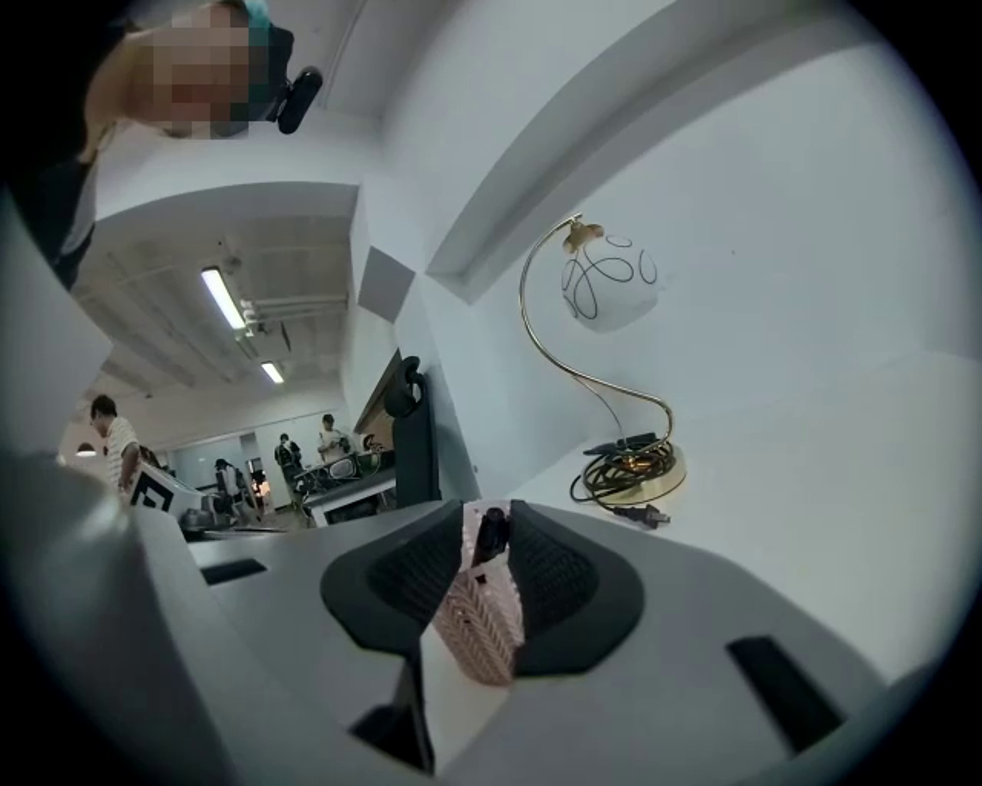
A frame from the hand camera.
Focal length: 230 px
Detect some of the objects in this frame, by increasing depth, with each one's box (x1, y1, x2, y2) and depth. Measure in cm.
1. gold table lamp: [519, 213, 686, 510]; 26.7 cm
2. black cable: [569, 434, 675, 530]; 28.7 cm
3. black headphones: [384, 356, 425, 418]; 77.1 cm

